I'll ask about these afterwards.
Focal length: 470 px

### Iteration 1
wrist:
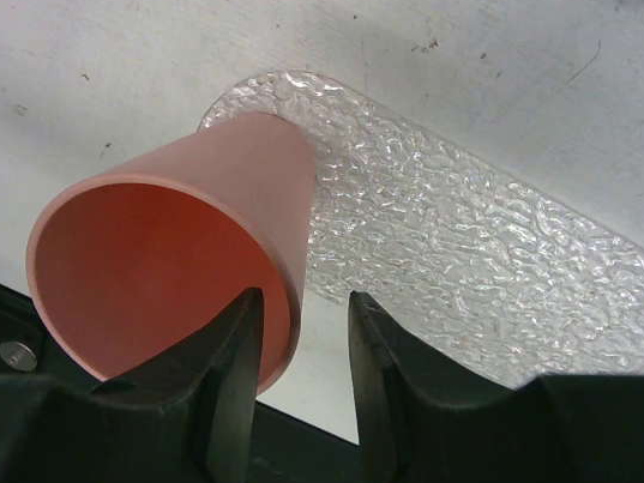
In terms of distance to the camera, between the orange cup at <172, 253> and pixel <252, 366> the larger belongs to the orange cup at <172, 253>.
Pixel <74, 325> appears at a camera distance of 16 cm.

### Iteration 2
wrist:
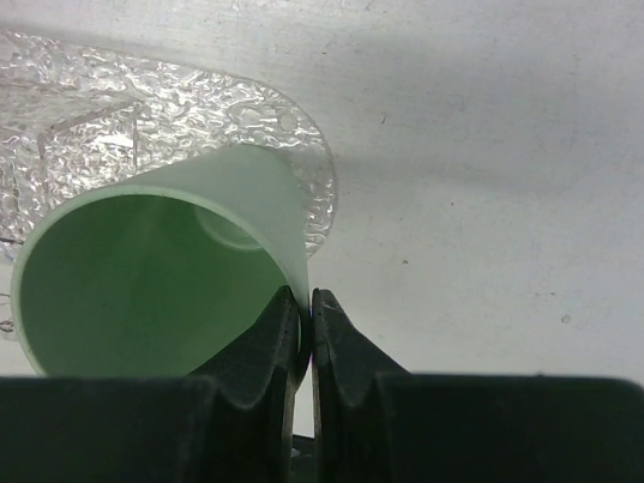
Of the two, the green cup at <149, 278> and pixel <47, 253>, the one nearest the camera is pixel <47, 253>.

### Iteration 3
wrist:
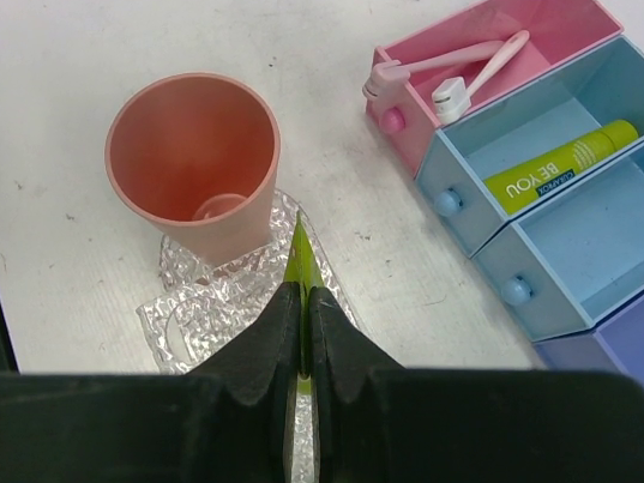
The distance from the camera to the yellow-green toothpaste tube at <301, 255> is 15 cm.
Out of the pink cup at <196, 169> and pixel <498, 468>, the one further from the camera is the pink cup at <196, 169>.
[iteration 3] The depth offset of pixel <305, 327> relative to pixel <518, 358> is -21 cm.
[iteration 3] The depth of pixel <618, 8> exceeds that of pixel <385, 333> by 10 cm.
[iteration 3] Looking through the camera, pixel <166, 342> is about 33 cm away.
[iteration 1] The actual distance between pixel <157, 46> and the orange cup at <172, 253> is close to 11 cm.
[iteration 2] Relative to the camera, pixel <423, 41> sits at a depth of 22 cm.
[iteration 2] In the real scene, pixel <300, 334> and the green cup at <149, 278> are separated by 9 cm, point to point.
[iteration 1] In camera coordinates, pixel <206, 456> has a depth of 7 cm.
